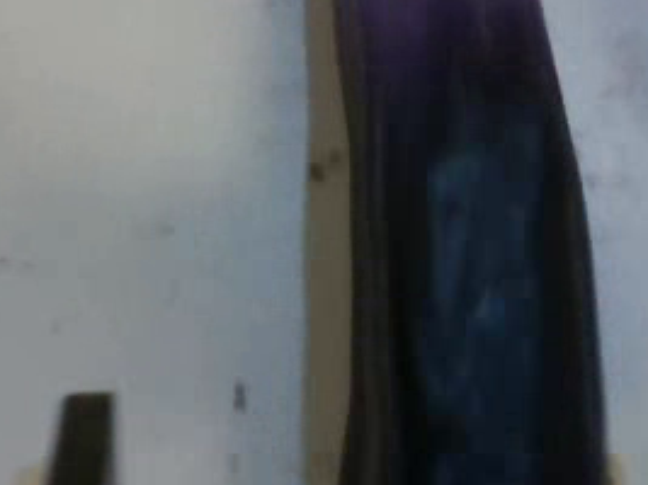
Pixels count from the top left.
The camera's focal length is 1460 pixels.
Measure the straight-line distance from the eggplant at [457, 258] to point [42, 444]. around 78 mm
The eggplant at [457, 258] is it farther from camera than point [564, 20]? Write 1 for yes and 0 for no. 0
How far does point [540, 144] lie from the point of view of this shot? around 227 mm
